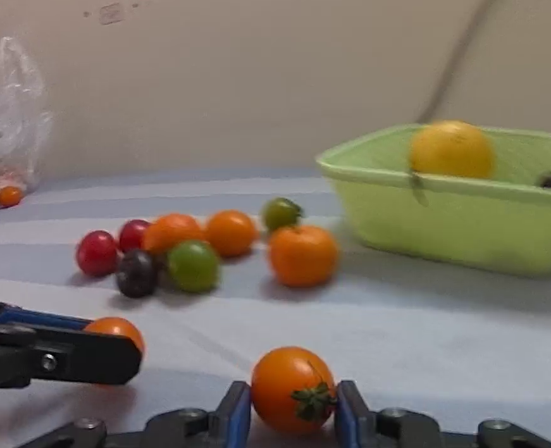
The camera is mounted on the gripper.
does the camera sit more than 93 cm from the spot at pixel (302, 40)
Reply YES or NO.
NO

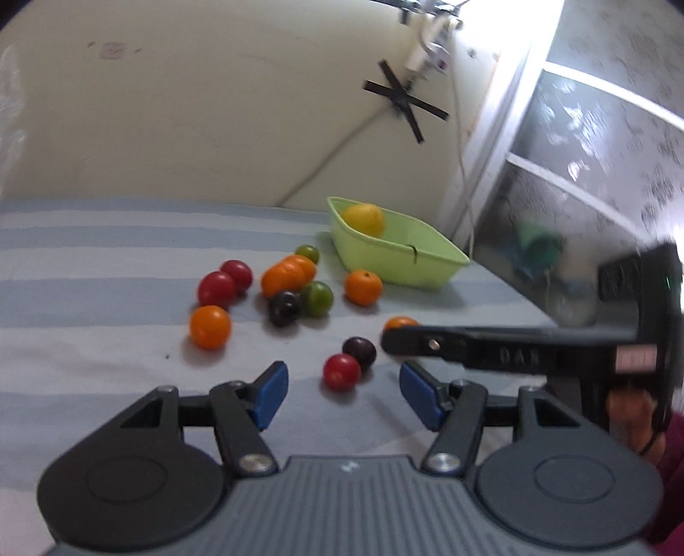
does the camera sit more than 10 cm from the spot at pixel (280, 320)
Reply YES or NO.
YES

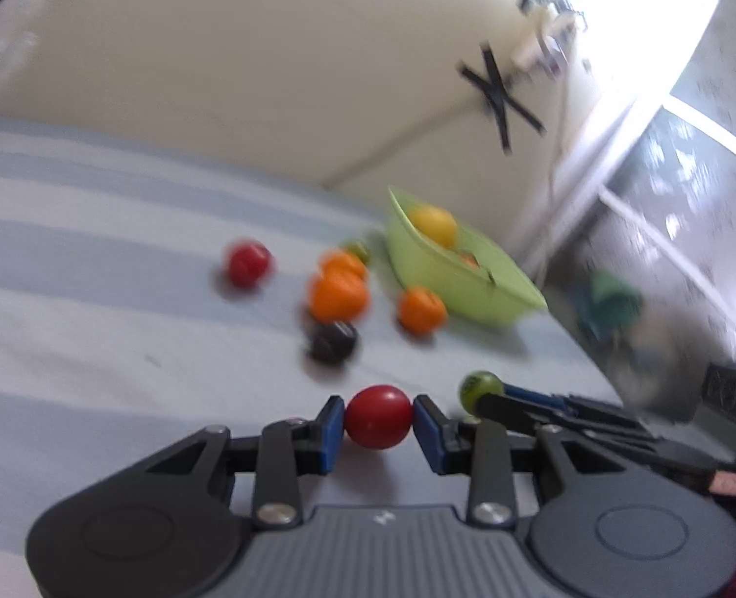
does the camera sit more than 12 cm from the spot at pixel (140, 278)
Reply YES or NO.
YES

